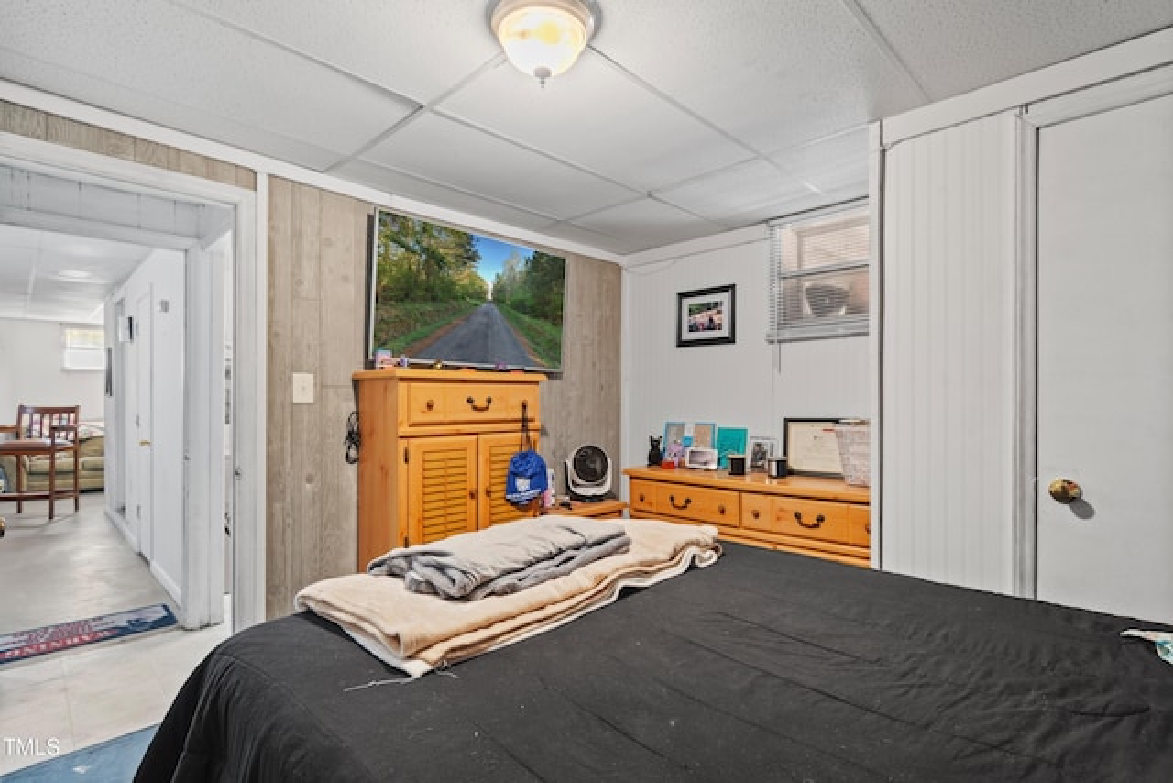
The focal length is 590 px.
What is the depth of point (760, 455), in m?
3.676
